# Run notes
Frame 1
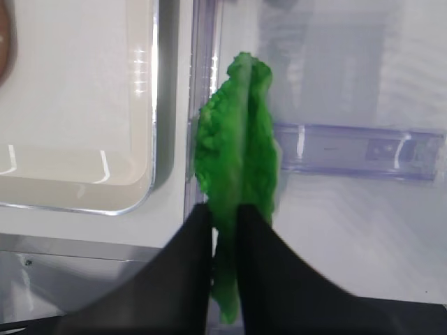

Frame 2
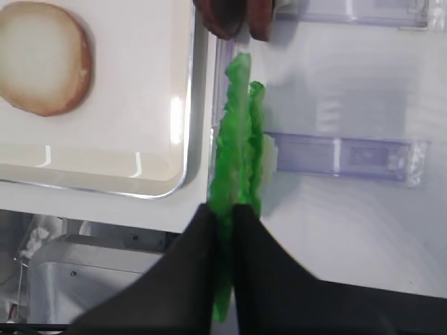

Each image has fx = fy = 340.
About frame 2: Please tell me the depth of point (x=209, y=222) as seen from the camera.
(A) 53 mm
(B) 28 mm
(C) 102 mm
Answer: C
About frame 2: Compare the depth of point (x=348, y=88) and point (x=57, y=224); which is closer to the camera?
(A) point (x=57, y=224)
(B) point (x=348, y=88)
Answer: B
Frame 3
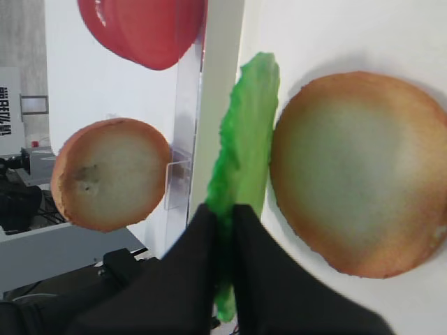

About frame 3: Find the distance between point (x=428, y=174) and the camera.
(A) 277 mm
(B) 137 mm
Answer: B
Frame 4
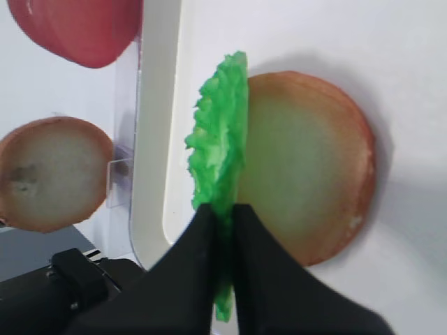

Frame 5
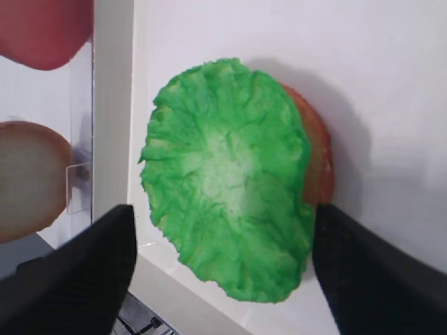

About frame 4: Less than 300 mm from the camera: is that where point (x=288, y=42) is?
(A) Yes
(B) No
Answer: A
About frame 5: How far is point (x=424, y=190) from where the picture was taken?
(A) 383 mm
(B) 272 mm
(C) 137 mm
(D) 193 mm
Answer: C
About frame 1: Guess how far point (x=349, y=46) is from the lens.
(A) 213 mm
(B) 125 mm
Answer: A
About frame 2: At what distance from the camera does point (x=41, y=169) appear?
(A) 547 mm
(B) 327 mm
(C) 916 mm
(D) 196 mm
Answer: B
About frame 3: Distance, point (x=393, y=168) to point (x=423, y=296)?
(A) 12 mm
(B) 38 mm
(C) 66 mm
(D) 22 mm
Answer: C
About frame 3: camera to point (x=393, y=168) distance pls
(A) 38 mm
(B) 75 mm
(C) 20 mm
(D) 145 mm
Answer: D
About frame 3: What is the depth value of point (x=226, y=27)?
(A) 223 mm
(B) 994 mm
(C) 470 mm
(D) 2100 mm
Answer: A
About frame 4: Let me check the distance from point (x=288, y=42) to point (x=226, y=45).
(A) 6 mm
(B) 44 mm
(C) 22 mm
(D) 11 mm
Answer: B
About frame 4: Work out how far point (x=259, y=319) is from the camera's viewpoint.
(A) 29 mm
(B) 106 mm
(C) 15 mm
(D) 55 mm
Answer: D
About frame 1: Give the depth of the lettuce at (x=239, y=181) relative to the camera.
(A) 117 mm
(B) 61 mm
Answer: A
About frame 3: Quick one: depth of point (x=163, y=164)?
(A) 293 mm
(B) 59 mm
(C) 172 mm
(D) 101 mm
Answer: A
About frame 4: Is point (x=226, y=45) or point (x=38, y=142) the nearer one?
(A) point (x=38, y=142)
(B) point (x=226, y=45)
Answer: B
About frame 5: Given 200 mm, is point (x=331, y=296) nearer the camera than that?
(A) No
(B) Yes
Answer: B
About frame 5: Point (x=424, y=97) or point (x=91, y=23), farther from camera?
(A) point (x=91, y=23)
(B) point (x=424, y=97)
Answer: A
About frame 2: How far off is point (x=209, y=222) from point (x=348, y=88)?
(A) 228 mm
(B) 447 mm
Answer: A
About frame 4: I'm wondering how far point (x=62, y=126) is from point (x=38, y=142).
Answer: 20 mm
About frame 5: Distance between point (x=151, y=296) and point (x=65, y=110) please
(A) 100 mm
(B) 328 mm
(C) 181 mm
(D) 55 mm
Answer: C
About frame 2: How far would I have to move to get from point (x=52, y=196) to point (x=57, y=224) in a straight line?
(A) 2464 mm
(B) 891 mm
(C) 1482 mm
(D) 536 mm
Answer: B
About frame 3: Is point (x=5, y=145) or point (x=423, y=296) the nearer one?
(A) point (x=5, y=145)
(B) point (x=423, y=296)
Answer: B
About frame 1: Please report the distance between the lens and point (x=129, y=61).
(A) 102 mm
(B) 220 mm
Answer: B
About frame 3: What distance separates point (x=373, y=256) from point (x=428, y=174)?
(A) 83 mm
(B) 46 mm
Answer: B
